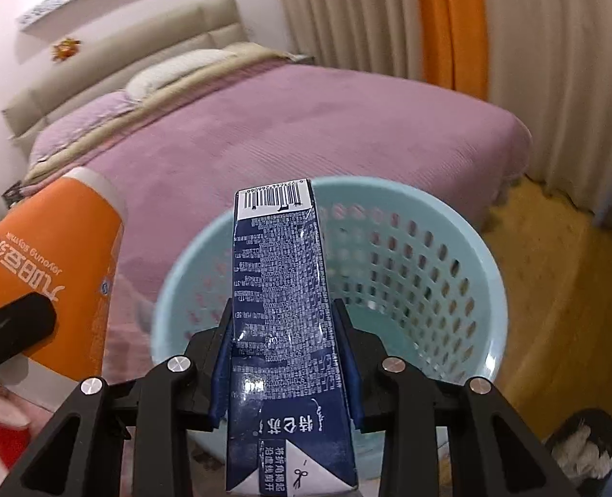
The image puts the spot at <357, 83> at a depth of 106.1 cm.
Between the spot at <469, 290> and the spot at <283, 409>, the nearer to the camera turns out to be the spot at <283, 409>.
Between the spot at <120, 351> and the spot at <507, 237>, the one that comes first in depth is the spot at <120, 351>.
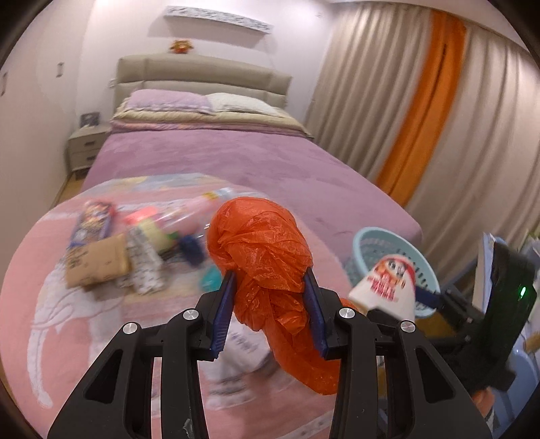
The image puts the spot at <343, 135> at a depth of 210.0 cm.
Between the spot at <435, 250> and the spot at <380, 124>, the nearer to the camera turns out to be the spot at <435, 250>.
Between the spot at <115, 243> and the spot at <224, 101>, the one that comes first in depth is the spot at <115, 243>.
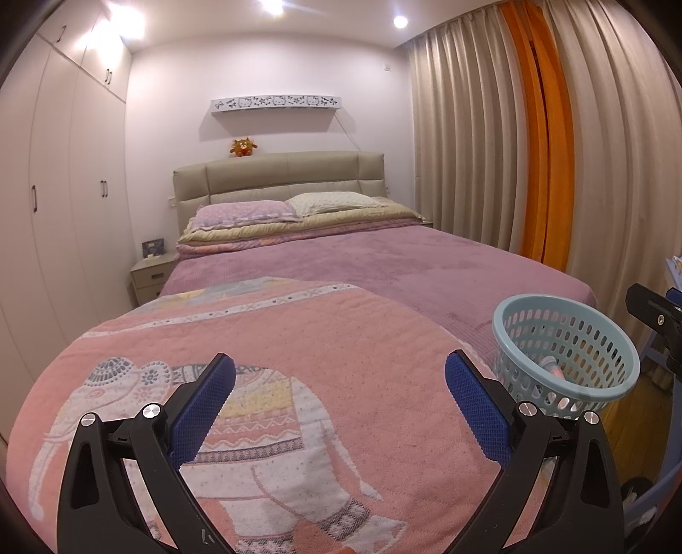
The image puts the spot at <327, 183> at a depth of 217.8 cm.
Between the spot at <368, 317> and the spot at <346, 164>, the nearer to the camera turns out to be the spot at <368, 317>.
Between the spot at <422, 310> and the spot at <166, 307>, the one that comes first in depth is the spot at <166, 307>.
